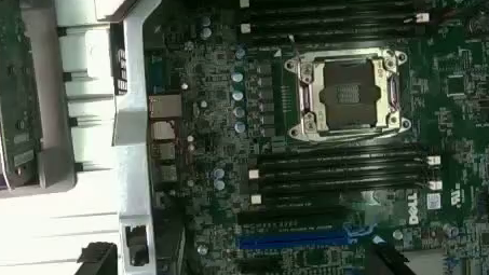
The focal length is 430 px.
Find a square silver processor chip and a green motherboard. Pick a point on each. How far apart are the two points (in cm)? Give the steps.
Square silver processor chip: at (349, 100), depth ≈ 35.6 cm
Green motherboard: at (282, 202), depth ≈ 35.9 cm
Difference across the image ≈ 10.2 cm
Depth difference = 35.9 − 35.6 = 0.3 cm
Total distance = √(difference across the image² + depth difference²) = √(10.2² + 0.3²) = 10.2 cm
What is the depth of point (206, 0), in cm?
35.5
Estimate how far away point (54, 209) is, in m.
0.37
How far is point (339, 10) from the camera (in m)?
0.35
